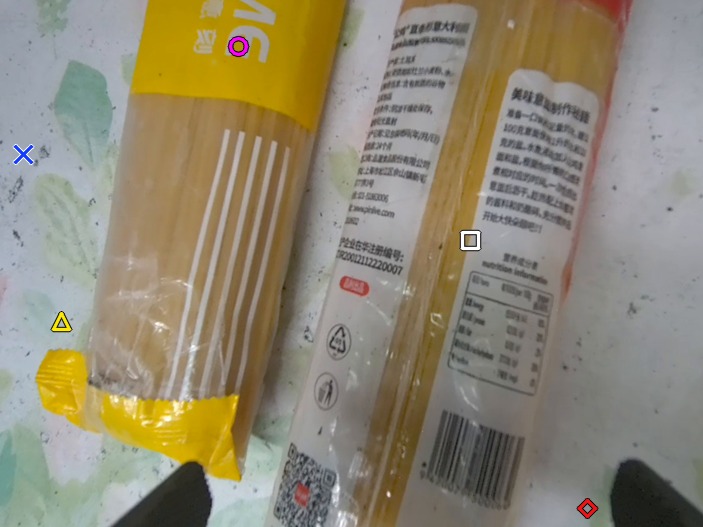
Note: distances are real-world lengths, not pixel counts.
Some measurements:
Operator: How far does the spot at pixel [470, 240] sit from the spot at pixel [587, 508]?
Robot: approx. 9.9 cm
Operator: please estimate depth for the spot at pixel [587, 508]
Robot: approx. 13.9 cm
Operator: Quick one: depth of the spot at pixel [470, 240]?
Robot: approx. 12.9 cm
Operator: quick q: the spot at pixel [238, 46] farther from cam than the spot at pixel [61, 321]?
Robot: nope
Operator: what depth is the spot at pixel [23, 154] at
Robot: approx. 22.9 cm
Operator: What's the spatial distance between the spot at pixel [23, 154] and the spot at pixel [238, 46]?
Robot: approx. 13.8 cm
